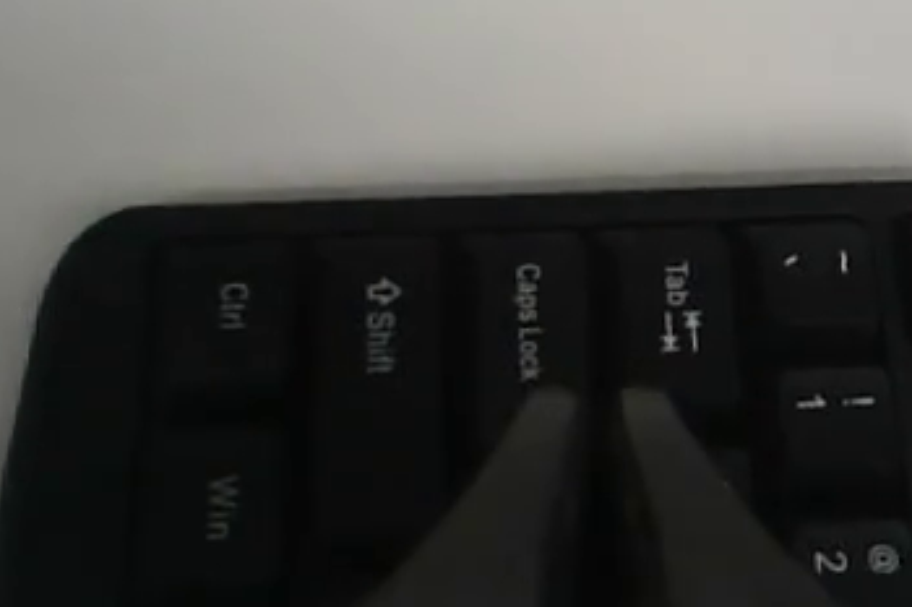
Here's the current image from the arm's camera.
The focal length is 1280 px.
Sideways, where's the keyboard seen at (272, 386) compared to the fingertips? A rough figure will do. Answer: Left 39 millimeters.
